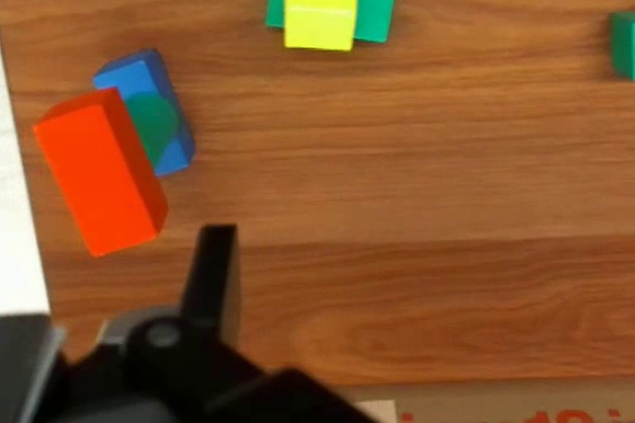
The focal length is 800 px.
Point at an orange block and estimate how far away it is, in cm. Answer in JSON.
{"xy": [84, 130], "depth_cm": 30.5}
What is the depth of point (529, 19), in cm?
40.5
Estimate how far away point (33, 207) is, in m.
0.45
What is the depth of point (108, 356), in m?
0.12
